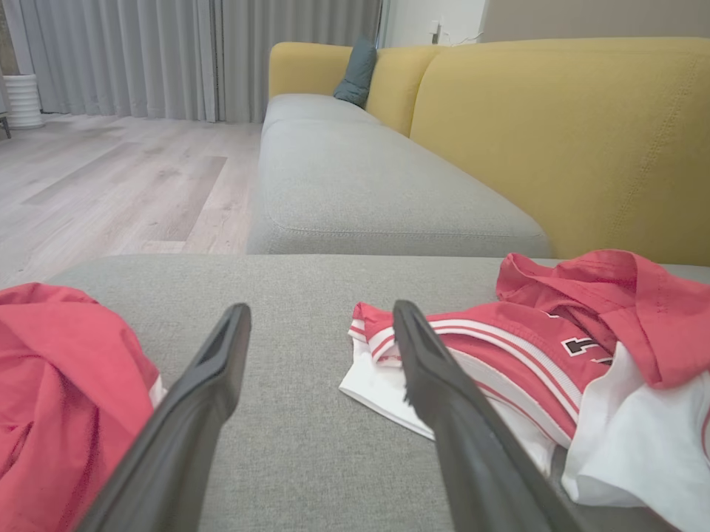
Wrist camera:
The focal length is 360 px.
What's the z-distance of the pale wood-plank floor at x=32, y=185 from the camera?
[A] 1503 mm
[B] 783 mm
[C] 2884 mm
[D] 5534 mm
[A]
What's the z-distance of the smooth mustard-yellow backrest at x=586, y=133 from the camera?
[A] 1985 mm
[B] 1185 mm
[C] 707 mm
[C]
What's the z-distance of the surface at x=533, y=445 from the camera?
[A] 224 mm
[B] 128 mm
[A]
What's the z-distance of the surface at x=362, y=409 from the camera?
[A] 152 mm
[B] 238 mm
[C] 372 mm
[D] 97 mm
[B]
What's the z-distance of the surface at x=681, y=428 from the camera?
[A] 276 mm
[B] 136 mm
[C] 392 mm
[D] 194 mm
[D]
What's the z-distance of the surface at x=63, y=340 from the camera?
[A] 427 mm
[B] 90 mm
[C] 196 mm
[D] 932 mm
[C]
